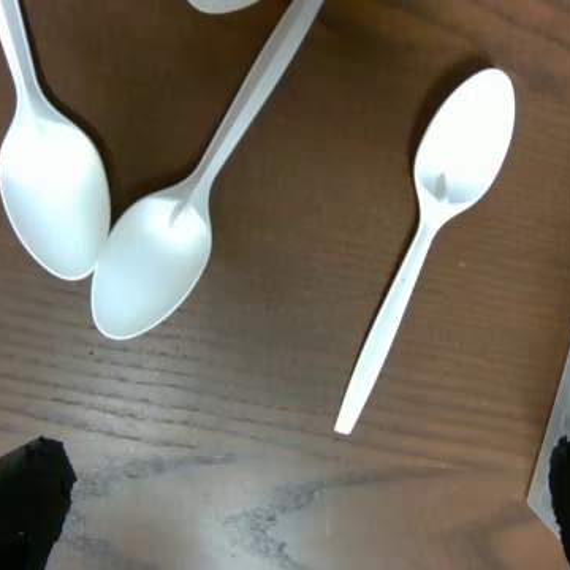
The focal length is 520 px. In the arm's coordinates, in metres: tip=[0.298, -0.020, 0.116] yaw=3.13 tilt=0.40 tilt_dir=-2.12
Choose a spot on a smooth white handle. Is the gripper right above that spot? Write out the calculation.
Smooth white handle: pixel (398, 300)
Where the gripper would land: (238, 329)
Offset right in the picture ~ 0.071 m
Offset up in the picture ~ 0.012 m
Picture right, in the arm's axes = (cos(yaw), sin(yaw)) = (cos(3.13), sin(3.13)) = (-1.000, 0.012)
Picture up, in the arm's axes = (-sin(yaw), cos(yaw)) = (-0.012, -1.000)
Move = offset right * picture right + offset up * picture up = 0.071 * (-1.000, 0.012) + 0.012 * (-0.012, -1.000) = (-0.071, -0.011) m
New position = tip + move = (0.298, -0.020) + (-0.071, -0.011) = (0.227, -0.031) m
Length of the move = sqrt((-0.071)**2 + (-0.011)**2) = 0.072 m
Lined up (within 0.02 m)? 0.072 >= 0.02, so no
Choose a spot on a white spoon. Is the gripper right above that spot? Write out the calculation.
White spoon: pixel (467, 136)
Where the gripper would land: (238, 329)
Offset right in the picture ~ 0.096 m
Offset up in the picture ~ 0.083 m
Picture right, in the arm's axes = (cos(yaw), sin(yaw)) = (cos(3.13), sin(3.13)) = (-1.000, 0.012)
Picture up, in the arm's axes = (-sin(yaw), cos(yaw)) = (-0.012, -1.000)
Move = offset right * picture right + offset up * picture up = 0.096 * (-1.000, 0.012) + 0.083 * (-0.012, -1.000) = (-0.097, -0.082) m
New position = tip + move = (0.298, -0.020) + (-0.097, -0.082) = (0.201, -0.102) m
Length of the move = sqrt((-0.097)**2 + (-0.082)**2) = 0.127 m
Lined up (within 0.02 m)? 0.127 >= 0.02, so no
